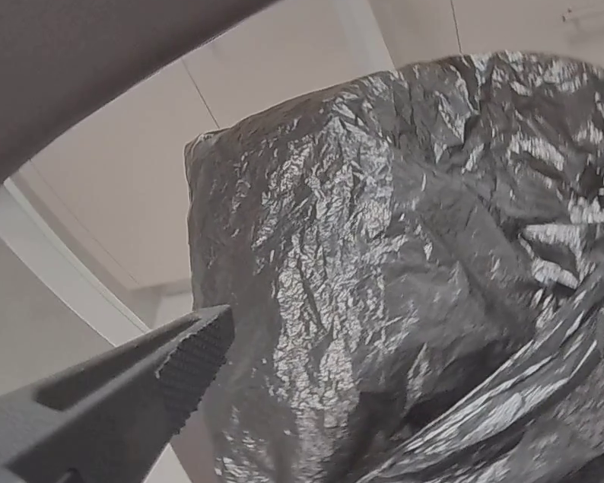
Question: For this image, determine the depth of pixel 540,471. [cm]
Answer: 12.2

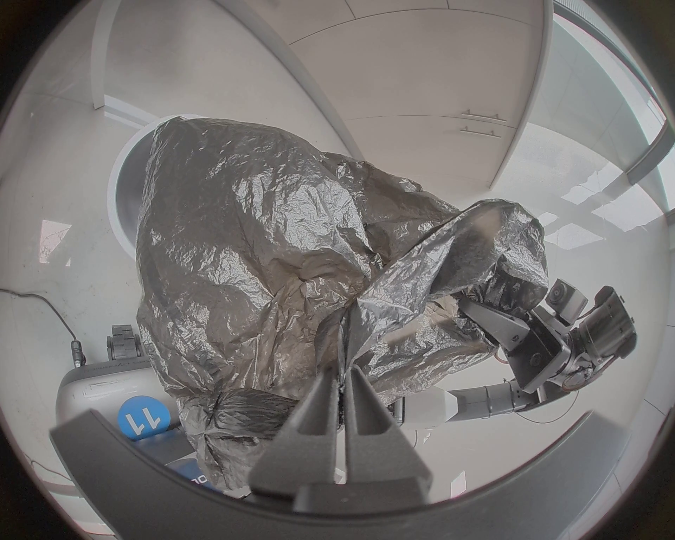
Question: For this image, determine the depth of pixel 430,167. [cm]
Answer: 76.2

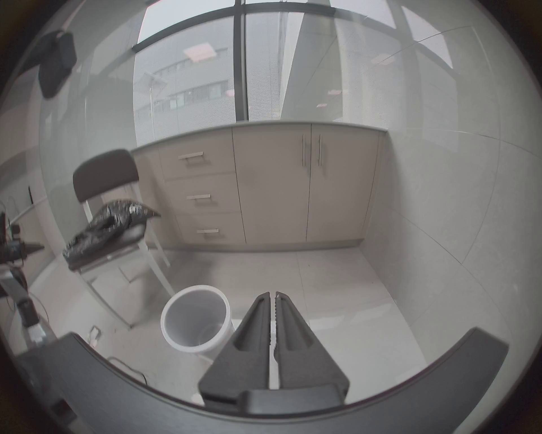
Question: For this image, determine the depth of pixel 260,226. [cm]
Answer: 85.2

